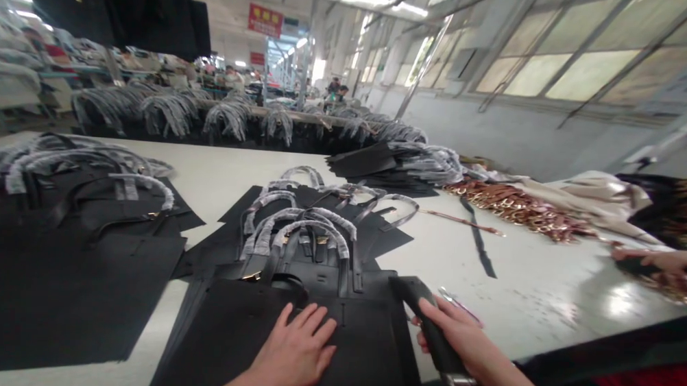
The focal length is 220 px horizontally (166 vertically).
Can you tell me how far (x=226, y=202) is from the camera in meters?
0.643

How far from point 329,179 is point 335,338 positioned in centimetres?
76.5

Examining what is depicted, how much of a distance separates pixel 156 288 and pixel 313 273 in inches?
11.62

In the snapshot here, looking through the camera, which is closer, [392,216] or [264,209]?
[264,209]

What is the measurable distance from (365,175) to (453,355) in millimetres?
840

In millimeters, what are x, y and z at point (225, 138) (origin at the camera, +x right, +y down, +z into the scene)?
(-679, -417, 1211)

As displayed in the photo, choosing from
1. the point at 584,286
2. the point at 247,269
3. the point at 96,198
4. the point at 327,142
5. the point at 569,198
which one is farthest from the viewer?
the point at 327,142

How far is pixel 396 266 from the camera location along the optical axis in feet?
1.761

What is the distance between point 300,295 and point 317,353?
0.116 meters

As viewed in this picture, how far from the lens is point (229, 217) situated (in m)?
0.578

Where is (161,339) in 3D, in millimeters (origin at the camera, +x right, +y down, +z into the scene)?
(-272, 291, 257)

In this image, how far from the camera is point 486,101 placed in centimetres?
378.6

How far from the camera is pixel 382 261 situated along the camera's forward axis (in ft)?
1.772

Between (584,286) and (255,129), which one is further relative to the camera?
(255,129)

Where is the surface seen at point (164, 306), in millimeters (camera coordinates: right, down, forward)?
(-303, 256, 301)

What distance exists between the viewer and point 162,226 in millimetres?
465

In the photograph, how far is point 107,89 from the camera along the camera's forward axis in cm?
112.2

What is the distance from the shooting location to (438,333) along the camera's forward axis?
294 mm

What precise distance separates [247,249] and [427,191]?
0.872 m

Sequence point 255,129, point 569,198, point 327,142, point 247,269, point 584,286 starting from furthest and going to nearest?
point 327,142
point 255,129
point 569,198
point 584,286
point 247,269

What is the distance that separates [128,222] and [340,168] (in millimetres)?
870

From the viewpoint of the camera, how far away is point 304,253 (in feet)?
1.587
